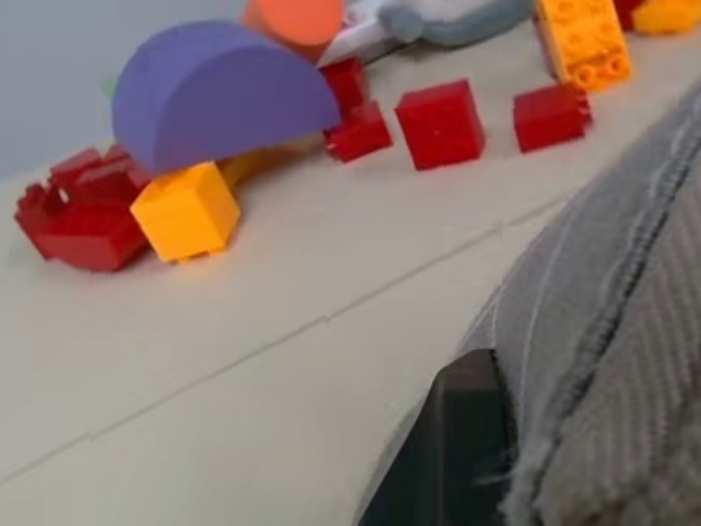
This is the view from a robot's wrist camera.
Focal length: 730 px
(1) Depth to the purple half-round block, please. Measure in inches.
Solution: 12.5
(2) how long is the purple half-round block actually, not in the image
Measure in inches.
Solution: 3.7
(3) How broad is the purple half-round block? Measure in inches.
Solution: 2.4
